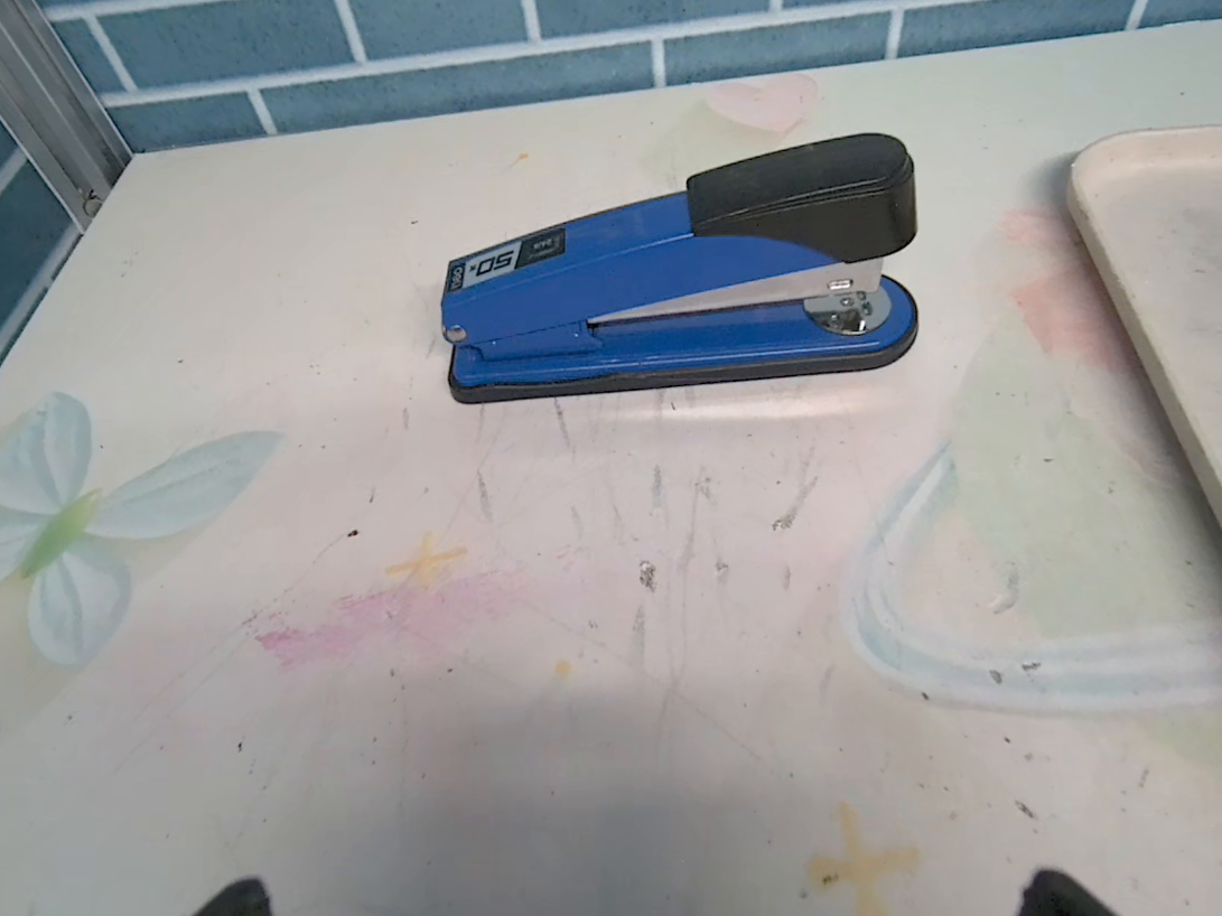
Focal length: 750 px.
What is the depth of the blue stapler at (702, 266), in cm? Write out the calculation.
True span ~ 13.7 cm
Endpoints: (444, 291), (900, 248)
Span in the image = sqrt((900 - 444)**2 + (291 - 248)**2) = 458 px
Distance from the camera = focal length * true span / span in the image = 750 * 13.7 / 458 = 22.4 cm
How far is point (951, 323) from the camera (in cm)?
25.6
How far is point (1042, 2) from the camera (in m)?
0.381
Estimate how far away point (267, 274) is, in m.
0.304
